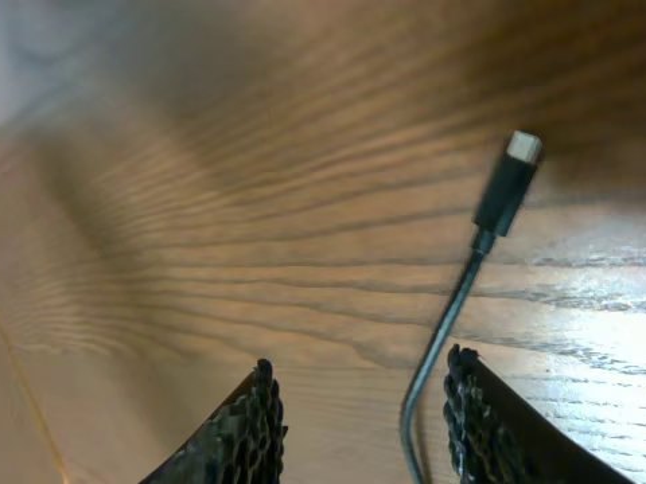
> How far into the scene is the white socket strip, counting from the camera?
I can't spot any white socket strip.
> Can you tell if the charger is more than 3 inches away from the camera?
Yep.
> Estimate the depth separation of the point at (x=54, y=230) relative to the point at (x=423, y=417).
The point at (x=54, y=230) is 8.8 inches farther back.
